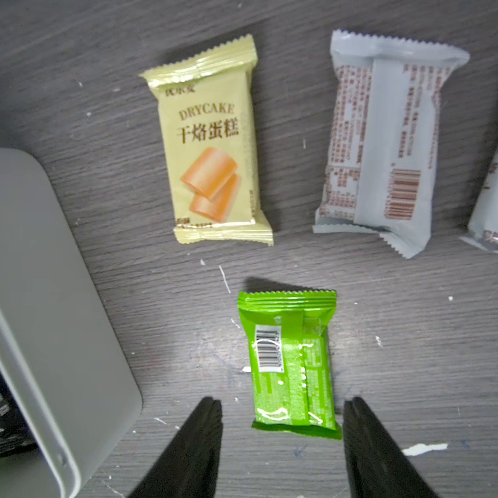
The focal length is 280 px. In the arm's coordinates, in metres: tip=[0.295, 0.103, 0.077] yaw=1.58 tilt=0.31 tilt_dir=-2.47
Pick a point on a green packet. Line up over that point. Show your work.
Green packet: at (283, 318)
Going straight down, the gripper lands at: (313, 329)
Gap right in the image ≈ -0.016 m
Gap up in the image ≈ 0.002 m
Image right, in the arm's axes = (cos(yaw), sin(yaw)) = (cos(1.58), sin(1.58)) = (-0.009, 1.000)
Image up, in the arm's axes = (-sin(yaw), cos(yaw)) = (-1.000, -0.009)
Move = gap right × image right + gap up × image up = -0.016 × (-0.009, 1.000) + 0.002 × (-1.000, -0.009) = (-0.002, -0.016) m
New position = tip + move = (0.295, 0.103) + (-0.002, -0.016) = (0.293, 0.087) m
Distance to move = √((-0.002)² + (-0.016)²) = 0.016 m
Lined up to begin with (within 0.02 m)? 0.016 < 0.02, so yes
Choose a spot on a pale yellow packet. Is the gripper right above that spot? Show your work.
Pale yellow packet: at (200, 89)
Going straight down, the gripper lands at: (313, 329)
Gap right in the image ≈ -0.053 m
Gap up in the image ≈ 0.109 m
Image right, in the arm's axes = (cos(yaw), sin(yaw)) = (cos(1.58), sin(1.58)) = (-0.009, 1.000)
Image up, in the arm's axes = (-sin(yaw), cos(yaw)) = (-1.000, -0.009)
Move = gap right × image right + gap up × image up = -0.053 × (-0.009, 1.000) + 0.109 × (-1.000, -0.009) = (-0.109, -0.054) m
New position = tip + move = (0.295, 0.103) + (-0.109, -0.054) = (0.186, 0.049) m
Distance to move = √((-0.109)² + (-0.054)²) = 0.122 m
Lined up (within 0.02 m)? 0.122 ≥ 0.02, so no
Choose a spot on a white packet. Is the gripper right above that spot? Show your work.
White packet: at (391, 73)
Going straight down, the gripper lands at: (313, 329)
Gap right in the image ≈ 0.030 m
Gap up in the image ≈ 0.111 m
Image right, in the arm's axes = (cos(yaw), sin(yaw)) = (cos(1.58), sin(1.58)) = (-0.009, 1.000)
Image up, in the arm's axes = (-sin(yaw), cos(yaw)) = (-1.000, -0.009)
Move = gap right × image right + gap up × image up = 0.030 × (-0.009, 1.000) + 0.111 × (-1.000, -0.009) = (-0.111, 0.029) m
New position = tip + move = (0.295, 0.103) + (-0.111, 0.029) = (0.184, 0.132) m
Distance to move = √((-0.111)² + 0.029²) = 0.115 m
Lined up (within 0.02 m)? 0.115 ≥ 0.02, so no
